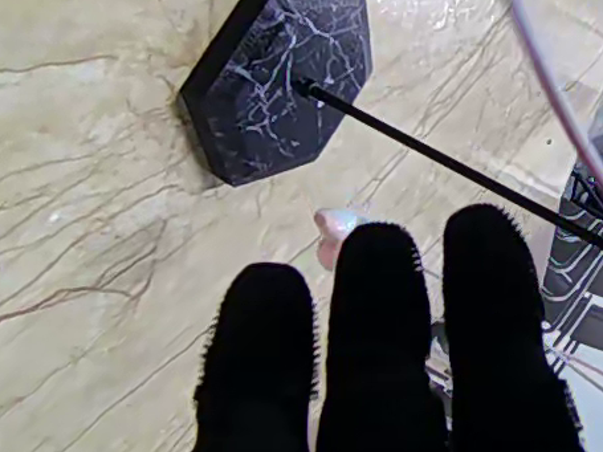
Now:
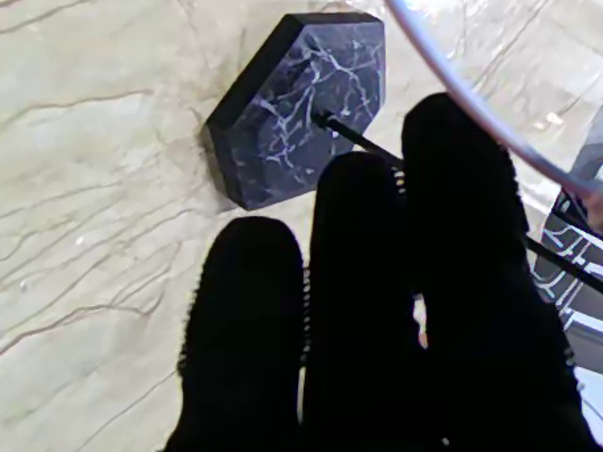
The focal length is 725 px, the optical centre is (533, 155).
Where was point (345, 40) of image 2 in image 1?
[321, 2]
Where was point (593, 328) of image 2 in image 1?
out of view
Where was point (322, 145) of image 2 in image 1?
[307, 115]
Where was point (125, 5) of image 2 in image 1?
out of view
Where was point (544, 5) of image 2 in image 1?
out of view
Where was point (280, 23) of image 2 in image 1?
out of view
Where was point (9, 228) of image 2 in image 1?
out of view
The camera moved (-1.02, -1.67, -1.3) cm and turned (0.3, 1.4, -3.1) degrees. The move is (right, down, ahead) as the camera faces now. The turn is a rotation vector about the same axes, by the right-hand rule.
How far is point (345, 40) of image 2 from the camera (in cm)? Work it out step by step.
In image 1: (321, 2)
Lens distortion: small
Without the rotation = (321, 2) rotated by (-0.3, -1.4, 3.1) degrees = (310, -7)
Parallax in y = -7 − 40 = -47 px
Pixels from centre = -7 − 155 = -162 px
Depth = (focal length × move down − pixels from centre × move ahead) ÷ parallax = (725 × (-1.67) − (-162) × (-1.3)) ÷ (-47) = (-1210.75 − 210.6) ÷ (-47) = -1421.35 ÷ (-47) = 30.2 cm
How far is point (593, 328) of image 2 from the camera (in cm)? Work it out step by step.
In image 1: out of view, so can't triangulate
Depth by eye ≈ 103.6 cm
